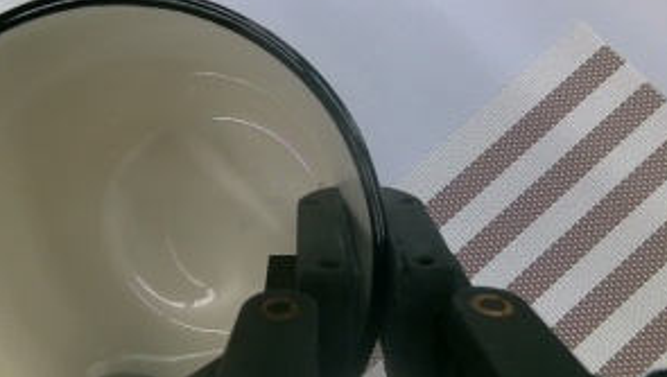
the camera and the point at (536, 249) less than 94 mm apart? No
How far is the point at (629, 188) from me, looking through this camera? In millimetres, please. 203 mm
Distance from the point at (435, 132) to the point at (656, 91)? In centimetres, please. 9.3 cm
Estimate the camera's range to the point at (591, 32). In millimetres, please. 216 mm
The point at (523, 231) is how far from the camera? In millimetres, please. 201 mm
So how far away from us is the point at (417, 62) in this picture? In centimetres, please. 21.6 cm
